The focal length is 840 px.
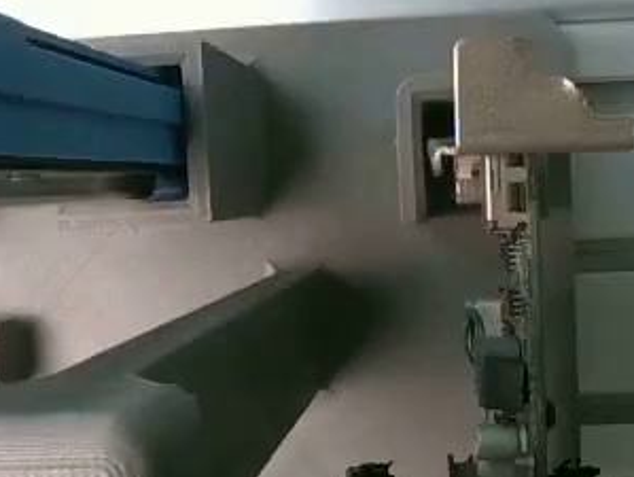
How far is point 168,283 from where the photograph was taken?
0.223 m

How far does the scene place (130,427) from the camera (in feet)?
0.267

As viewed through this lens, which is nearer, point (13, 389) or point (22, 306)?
point (13, 389)

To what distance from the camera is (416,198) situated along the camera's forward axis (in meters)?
0.173

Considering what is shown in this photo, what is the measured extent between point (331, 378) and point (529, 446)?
9.1 cm

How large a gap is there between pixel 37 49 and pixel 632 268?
14.8 cm

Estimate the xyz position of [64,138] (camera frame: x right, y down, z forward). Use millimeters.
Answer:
(-37, -15, 129)

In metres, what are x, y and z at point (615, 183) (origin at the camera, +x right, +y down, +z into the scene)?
(0.076, -0.014, 0.204)

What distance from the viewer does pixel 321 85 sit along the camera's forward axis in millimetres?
212

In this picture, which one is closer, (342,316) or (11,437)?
(11,437)

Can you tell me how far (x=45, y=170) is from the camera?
5.26 inches

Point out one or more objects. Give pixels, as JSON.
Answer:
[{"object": "gpu", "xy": [507, 346]}]

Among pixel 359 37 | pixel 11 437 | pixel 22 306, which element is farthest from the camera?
pixel 22 306

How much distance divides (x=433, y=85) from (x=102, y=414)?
142 mm

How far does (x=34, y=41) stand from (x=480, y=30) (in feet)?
0.378

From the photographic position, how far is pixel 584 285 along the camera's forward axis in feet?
0.682

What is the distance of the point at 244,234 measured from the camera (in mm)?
218

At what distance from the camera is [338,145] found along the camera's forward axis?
212mm
